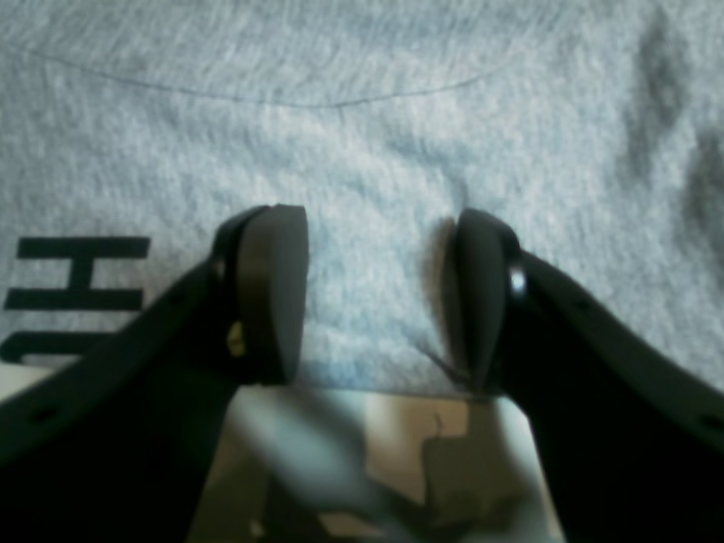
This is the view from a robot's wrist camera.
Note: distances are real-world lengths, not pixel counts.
From the point at (359, 147) to the point at (51, 316) it is 105 millimetres.
In camera coordinates, the point at (455, 409) has a depth of 114 millimetres.
A straight line from the point at (455, 409) to the point at (10, 90) would be 169 millimetres long.
Straight-line distance, the point at (390, 329) to the point at (267, 347): 41 millimetres.
